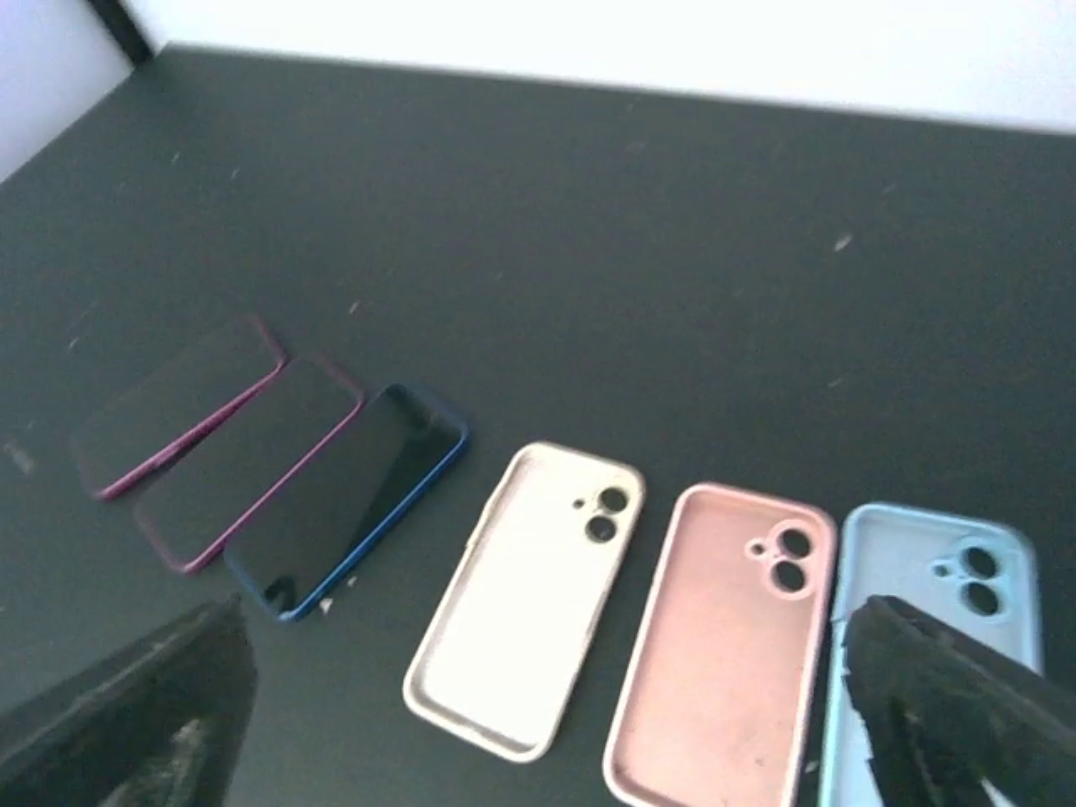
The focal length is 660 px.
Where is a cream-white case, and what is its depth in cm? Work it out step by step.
Position in the image: (528, 590)
Opposite edges: (465, 739), (593, 455)
Size in the image = sqrt((593 - 465)^2 + (739 - 455)^2) = 312 px
Physical size: about 15.7 cm
Distance = focal length * physical size / size in the image = 660 * 15.7 / 312 = 33.2 cm
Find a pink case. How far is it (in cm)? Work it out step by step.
Position in the image: (722, 646)
Opposite edges: (638, 638), (815, 671)
Size in the image = sqrt((815 - 638)^2 + (671 - 638)^2) = 180 px
Physical size: about 7.8 cm
Distance = focal length * physical size / size in the image = 660 * 7.8 / 180 = 28.6 cm
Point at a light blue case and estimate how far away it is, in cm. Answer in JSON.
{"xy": [908, 560], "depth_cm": 30.8}
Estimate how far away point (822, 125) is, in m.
0.489
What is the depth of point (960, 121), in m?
0.464
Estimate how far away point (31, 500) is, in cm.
43.4
